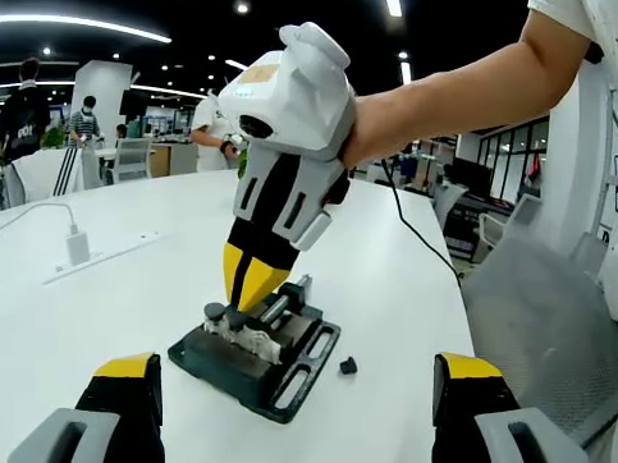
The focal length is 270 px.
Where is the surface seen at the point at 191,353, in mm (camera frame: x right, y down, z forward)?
(-101, 105, 201)

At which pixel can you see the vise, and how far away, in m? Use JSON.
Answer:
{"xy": [296, 374], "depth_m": 0.237}

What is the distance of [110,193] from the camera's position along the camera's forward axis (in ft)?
2.481

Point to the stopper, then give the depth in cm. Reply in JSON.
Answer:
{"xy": [347, 365], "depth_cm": 24.8}

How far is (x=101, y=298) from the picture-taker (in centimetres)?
27.1

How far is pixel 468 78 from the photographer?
17.5 cm

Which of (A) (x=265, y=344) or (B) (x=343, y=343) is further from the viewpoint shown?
(B) (x=343, y=343)

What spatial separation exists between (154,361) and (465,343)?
0.375 meters

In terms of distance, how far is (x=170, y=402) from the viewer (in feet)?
0.568

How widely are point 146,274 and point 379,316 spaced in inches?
13.81

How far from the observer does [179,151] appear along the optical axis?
4.487 m

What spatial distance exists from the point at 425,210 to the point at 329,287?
3.274ft

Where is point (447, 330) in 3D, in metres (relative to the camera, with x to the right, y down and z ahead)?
(0.204, 0.141, 0.339)

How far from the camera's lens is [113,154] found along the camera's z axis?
2.571 meters

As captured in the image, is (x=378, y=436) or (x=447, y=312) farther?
(x=447, y=312)

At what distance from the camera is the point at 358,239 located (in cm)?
66.6

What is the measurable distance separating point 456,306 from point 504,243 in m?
0.155

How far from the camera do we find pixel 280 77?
131 mm

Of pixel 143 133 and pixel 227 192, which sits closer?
pixel 227 192
